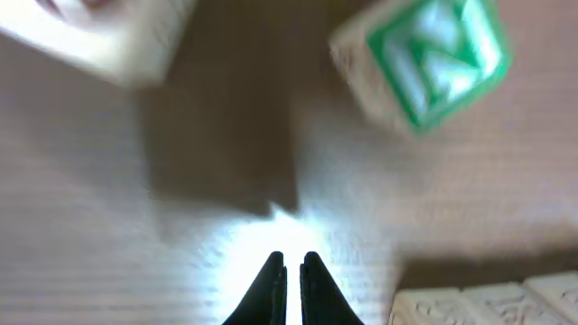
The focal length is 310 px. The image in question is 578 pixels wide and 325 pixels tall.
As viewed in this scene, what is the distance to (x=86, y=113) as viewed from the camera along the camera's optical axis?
0.091 meters

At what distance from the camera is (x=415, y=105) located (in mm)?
72

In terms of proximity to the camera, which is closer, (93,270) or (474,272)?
(93,270)

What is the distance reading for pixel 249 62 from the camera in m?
0.092

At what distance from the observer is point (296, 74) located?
0.095 metres

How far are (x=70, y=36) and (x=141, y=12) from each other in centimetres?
1.4

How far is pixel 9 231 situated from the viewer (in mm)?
98

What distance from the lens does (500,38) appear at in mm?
69

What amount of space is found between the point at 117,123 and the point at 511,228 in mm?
153

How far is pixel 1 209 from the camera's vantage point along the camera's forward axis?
0.314ft

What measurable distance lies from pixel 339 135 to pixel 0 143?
0.337 feet

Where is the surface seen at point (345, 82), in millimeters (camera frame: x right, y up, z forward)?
(18, 26, 98)

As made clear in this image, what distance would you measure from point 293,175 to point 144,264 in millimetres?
61

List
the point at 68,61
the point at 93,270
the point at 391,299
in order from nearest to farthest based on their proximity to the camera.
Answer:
the point at 68,61, the point at 93,270, the point at 391,299

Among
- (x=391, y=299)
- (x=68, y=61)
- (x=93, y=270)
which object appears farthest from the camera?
(x=391, y=299)

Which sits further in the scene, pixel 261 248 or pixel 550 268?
pixel 550 268

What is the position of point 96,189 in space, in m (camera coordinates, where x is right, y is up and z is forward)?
(-0.061, -0.009, 0.098)

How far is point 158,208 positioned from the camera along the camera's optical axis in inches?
4.04

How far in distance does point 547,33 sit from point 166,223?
0.144m

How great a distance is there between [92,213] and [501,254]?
0.523ft

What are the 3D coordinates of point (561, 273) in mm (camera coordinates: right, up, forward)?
(123, -50, 137)

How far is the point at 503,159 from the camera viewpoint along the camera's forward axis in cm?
11.5
